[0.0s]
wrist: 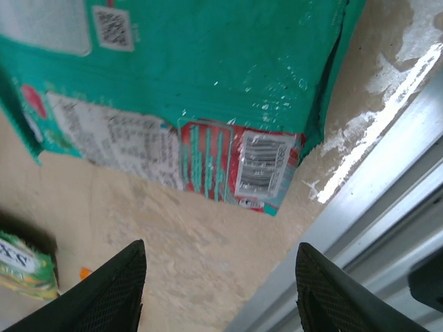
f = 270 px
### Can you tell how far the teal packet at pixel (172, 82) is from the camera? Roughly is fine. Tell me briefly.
About 9 cm.

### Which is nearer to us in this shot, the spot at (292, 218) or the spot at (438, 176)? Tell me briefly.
That would be the spot at (438, 176).

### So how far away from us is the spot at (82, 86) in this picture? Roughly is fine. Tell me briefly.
Roughly 10 cm.

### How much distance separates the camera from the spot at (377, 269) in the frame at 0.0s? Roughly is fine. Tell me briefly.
The spot at (377, 269) in the frame at 0.0s sits about 16 cm away.

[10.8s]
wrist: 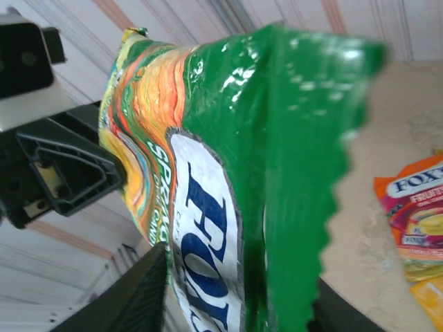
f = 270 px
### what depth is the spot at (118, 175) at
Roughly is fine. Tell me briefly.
Estimated at 15 cm.

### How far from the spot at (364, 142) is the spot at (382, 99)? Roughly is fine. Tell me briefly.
The distance is about 11 cm.

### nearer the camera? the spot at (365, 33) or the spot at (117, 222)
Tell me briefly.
That's the spot at (365, 33).

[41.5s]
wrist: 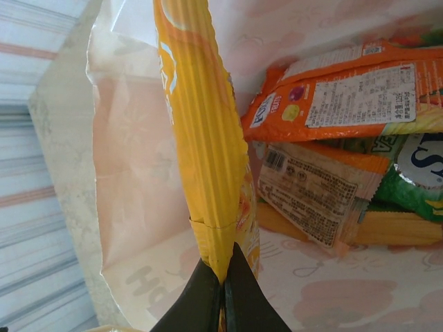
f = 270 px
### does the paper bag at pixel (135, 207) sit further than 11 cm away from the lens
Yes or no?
Yes.

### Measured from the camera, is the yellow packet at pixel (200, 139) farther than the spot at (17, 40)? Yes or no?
No.

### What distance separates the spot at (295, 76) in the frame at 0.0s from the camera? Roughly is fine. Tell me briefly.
Around 8 cm.

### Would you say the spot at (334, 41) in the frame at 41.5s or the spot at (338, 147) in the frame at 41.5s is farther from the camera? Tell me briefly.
The spot at (334, 41) in the frame at 41.5s is farther.

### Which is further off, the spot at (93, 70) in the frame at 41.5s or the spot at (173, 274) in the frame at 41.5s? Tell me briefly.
The spot at (173, 274) in the frame at 41.5s is more distant.

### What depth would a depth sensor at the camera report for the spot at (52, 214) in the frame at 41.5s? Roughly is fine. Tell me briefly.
83 cm, roughly.

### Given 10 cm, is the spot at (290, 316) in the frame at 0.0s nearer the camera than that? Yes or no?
No.

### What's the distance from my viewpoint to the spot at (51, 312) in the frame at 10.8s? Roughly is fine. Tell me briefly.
That's 74 cm.

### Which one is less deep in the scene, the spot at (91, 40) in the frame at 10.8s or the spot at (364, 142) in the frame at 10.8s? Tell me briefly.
The closer one is the spot at (364, 142) in the frame at 10.8s.

